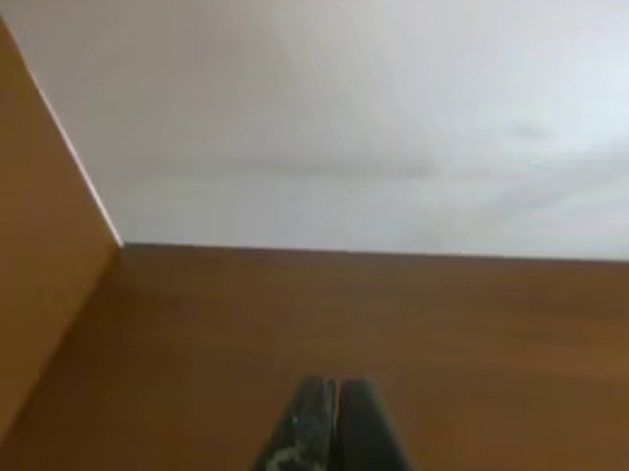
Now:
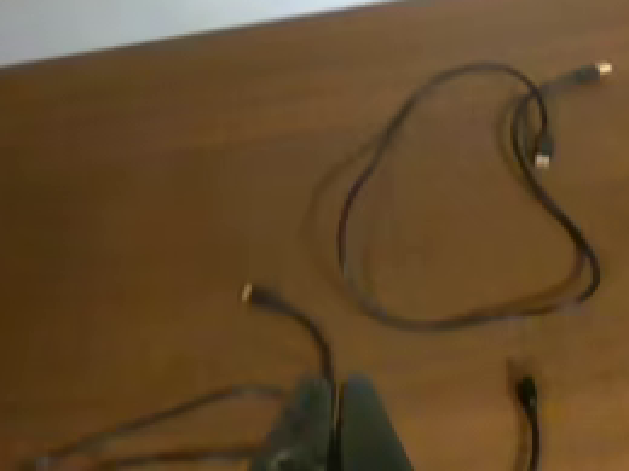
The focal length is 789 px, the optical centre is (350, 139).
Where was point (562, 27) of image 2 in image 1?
out of view
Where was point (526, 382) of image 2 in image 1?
out of view
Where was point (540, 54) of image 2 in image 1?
out of view
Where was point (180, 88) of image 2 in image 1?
[420, 303]
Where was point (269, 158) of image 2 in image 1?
[495, 391]
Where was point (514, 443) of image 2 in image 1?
out of view
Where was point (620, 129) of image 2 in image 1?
out of view
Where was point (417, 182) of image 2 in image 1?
out of view
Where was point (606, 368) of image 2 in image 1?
out of view
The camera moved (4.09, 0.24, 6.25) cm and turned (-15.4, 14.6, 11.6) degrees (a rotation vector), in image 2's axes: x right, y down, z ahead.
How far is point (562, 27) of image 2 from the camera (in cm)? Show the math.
In image 1: out of view, so can't triangulate
Estimated depth: about 78.2 cm
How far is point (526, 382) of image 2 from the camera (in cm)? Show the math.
In image 1: out of view, so can't triangulate
Estimated depth: about 57.9 cm
